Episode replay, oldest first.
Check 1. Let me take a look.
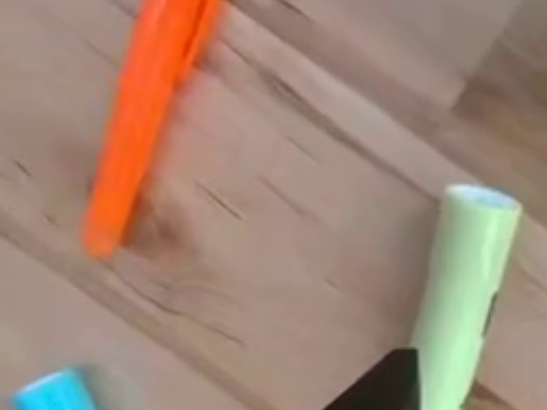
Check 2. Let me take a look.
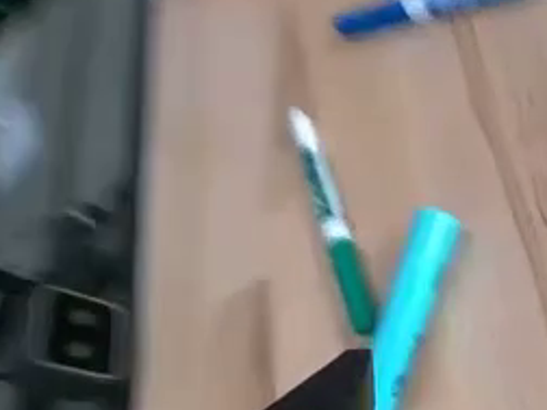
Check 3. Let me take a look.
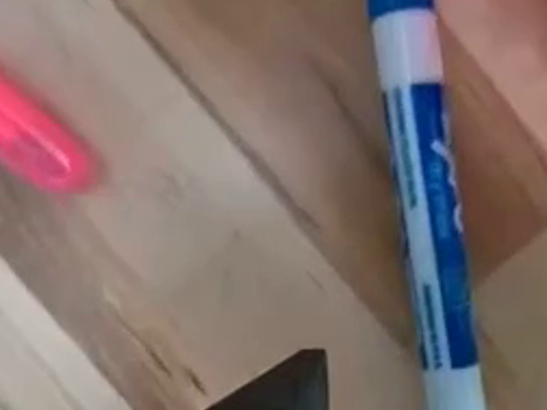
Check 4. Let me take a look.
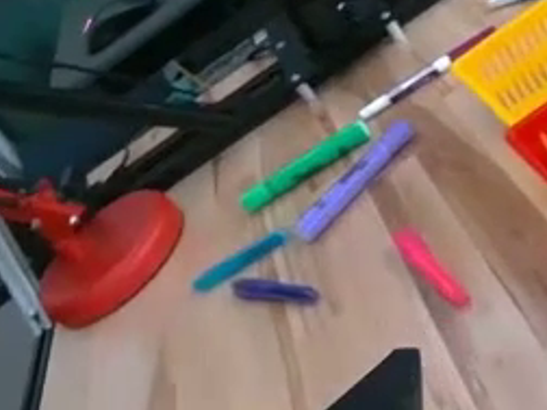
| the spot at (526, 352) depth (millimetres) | 335 |
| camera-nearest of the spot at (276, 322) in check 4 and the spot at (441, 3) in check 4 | spot at (276, 322) in check 4 |
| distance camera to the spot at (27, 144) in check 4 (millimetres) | 2611 |
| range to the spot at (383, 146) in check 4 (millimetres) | 539 |
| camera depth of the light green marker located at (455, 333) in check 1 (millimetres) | 163 |
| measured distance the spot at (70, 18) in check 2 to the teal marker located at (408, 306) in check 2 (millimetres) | 501 |
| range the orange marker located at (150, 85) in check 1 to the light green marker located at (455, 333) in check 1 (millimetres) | 97 |
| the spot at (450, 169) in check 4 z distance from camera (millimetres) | 484 |
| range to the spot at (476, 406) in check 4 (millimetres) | 331 |
